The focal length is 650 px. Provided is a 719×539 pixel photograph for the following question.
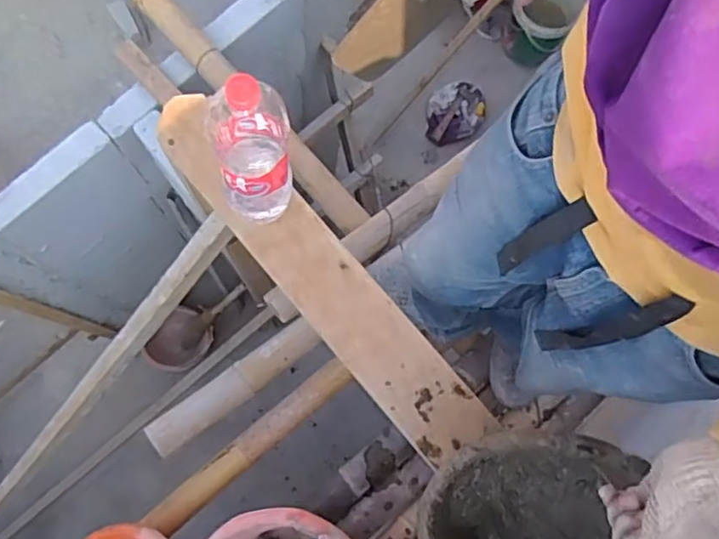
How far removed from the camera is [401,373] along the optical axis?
2.818 ft

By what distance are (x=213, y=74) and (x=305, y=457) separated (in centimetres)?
175.9

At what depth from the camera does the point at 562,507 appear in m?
0.77

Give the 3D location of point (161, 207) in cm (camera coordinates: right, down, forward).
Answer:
(-59.1, -18.6, 190.5)

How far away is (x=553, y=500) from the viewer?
2.531ft

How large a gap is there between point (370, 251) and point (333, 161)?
1.22 metres

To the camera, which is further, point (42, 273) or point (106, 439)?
point (106, 439)

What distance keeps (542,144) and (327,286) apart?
15.05 inches

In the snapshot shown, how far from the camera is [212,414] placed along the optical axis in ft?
3.98

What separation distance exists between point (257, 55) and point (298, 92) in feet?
0.97

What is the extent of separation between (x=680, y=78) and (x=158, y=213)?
1830 millimetres

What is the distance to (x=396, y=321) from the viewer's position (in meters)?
0.87

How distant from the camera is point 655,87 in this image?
0.814ft

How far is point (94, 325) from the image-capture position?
88.37 inches

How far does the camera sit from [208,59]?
146.8cm

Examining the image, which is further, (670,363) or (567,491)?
(567,491)

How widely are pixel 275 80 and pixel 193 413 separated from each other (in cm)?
102.0

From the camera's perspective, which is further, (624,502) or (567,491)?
(567,491)

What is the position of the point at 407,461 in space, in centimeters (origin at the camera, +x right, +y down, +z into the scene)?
(9.0, 36.8, 125.1)

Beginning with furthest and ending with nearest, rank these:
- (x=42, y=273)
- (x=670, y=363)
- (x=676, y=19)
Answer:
(x=42, y=273), (x=670, y=363), (x=676, y=19)

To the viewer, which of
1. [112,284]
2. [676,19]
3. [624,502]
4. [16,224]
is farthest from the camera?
[112,284]

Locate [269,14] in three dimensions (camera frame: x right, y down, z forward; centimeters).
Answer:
(-21.1, -59.2, 151.4)

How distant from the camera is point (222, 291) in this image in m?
2.47
